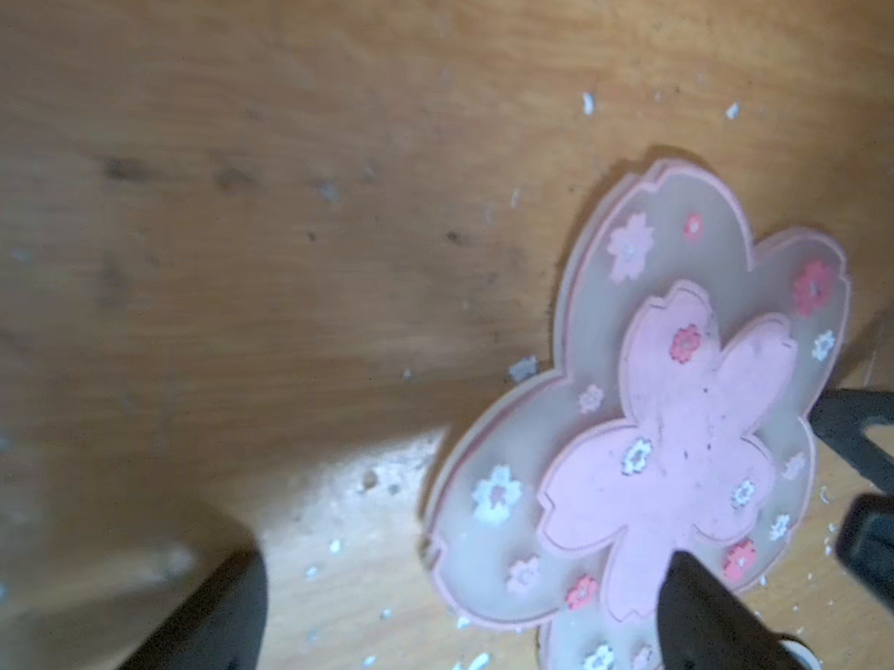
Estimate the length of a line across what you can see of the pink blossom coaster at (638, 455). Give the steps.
Actual span ≈ 12.5 cm
Opposite edges: (539, 632), (777, 234)
Apparent span = √((777 - 539)² + (632 - 234)²) = 464 px
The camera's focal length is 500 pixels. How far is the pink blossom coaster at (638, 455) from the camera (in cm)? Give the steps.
Distance from the camera = focal length · actual span / apparent span = 500 · 12.5 / 464 = 13.5 cm
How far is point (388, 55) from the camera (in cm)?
8.5
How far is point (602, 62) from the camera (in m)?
0.10
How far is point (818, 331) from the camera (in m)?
0.16
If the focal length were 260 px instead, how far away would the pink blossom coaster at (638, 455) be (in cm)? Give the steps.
Distance from the camera = focal length · actual span / apparent span = 260 · 12.5 / 464 = 7.0 cm
